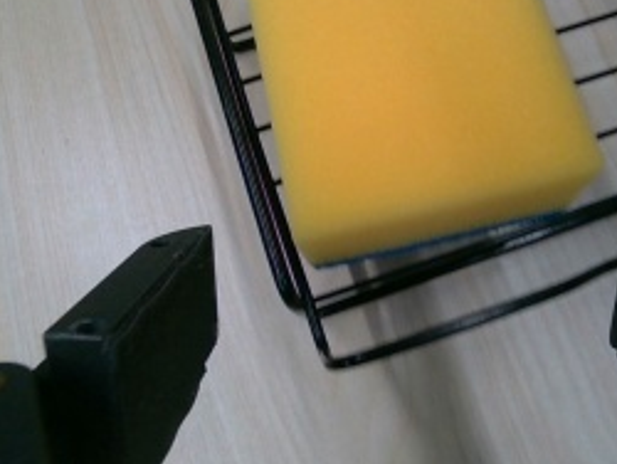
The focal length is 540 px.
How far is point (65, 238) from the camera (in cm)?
18.8
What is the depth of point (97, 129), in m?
0.199
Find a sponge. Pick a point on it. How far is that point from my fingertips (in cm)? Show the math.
Where the fingertips would meet: pixel (404, 248), depth ≈ 11.2 cm
Sponge: pixel (408, 75), depth ≈ 12.2 cm
Ahead = object depth − fingertip depth = 12.2 − 11.2 = 1.0 cm
Right of the fingertips ≈ 0.2 cm
Down from the fingertips ≈ -3.9 cm
Straight-line distance = √(ahead² + right² + down²) = √(1.0² + 0.2² + (-3.9)²) = 4.0 cm
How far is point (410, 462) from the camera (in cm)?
16.1
